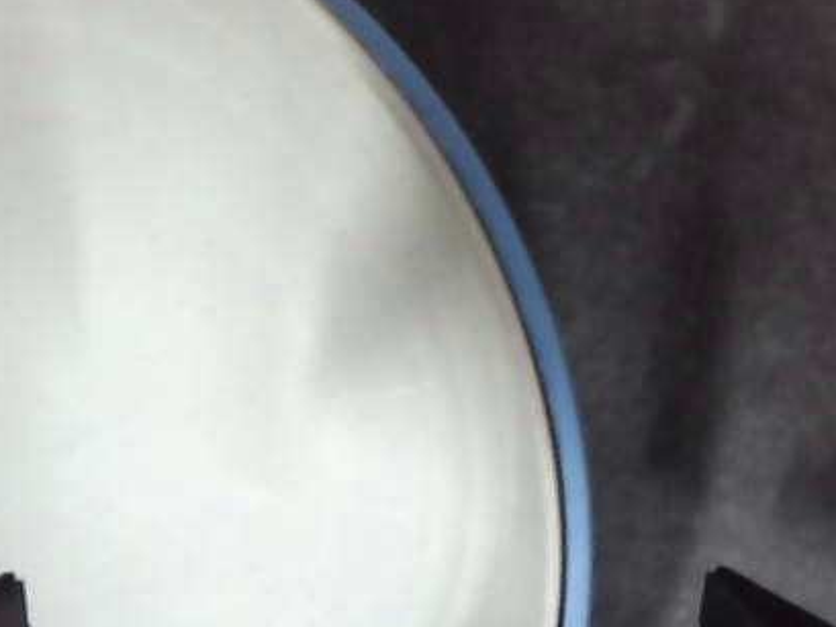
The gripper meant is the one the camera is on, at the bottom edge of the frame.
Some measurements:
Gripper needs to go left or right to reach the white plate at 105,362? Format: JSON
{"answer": "left"}
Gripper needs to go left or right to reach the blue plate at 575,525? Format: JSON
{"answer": "right"}
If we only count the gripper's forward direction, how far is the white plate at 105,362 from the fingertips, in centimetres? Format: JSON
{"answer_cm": 6.7}
